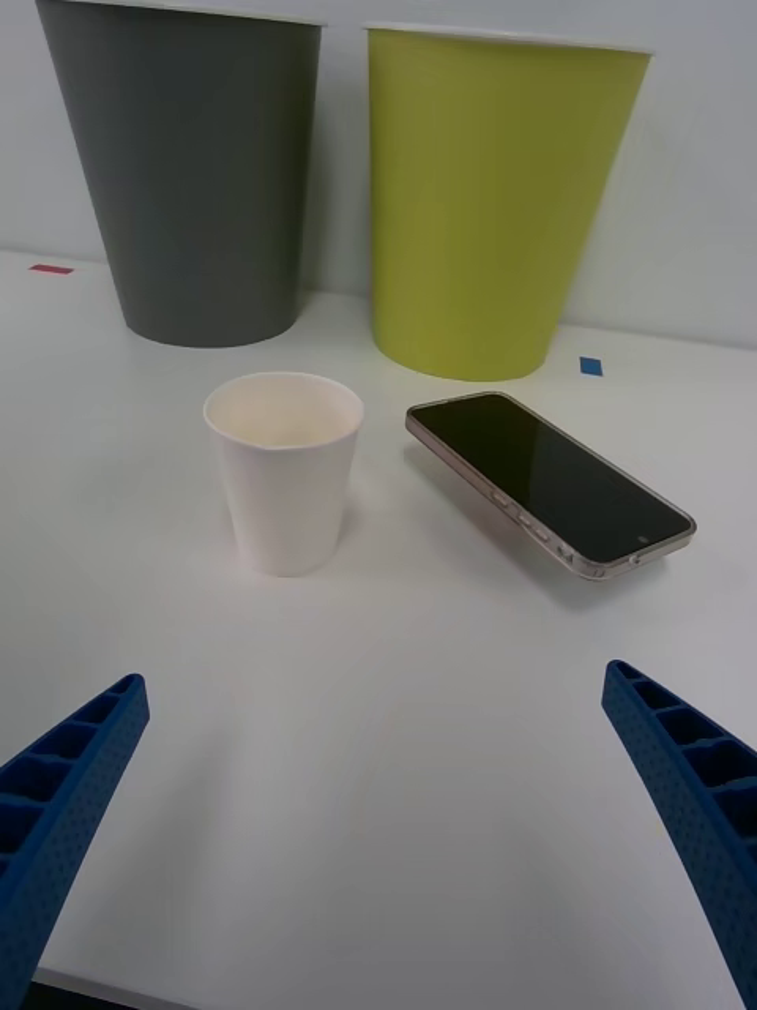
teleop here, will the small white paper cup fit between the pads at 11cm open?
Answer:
yes
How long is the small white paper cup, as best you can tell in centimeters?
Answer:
10.1cm
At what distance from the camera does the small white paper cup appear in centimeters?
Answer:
26.0cm
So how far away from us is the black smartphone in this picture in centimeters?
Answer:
33.0cm
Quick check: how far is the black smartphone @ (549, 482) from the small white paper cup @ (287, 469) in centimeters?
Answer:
14.7cm
